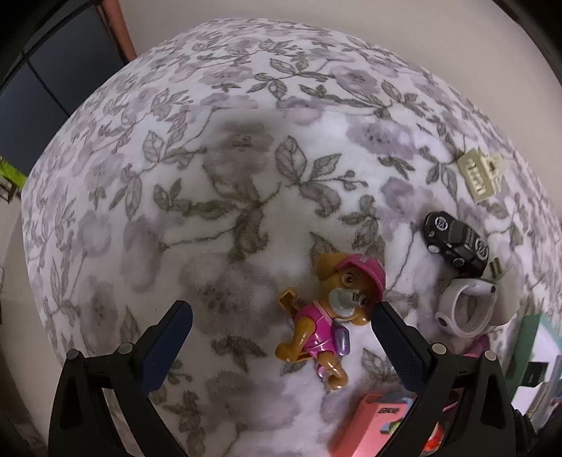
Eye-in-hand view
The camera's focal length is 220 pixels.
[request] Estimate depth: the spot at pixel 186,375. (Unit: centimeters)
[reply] about 12.2 centimeters
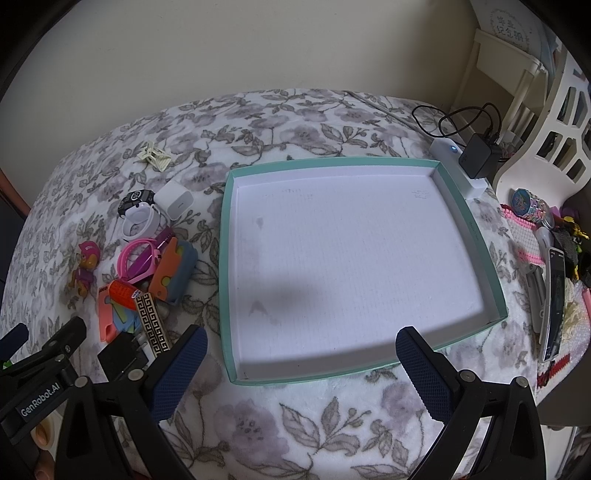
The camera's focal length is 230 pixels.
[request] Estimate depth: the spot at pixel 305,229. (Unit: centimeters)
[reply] about 24.8 centimeters
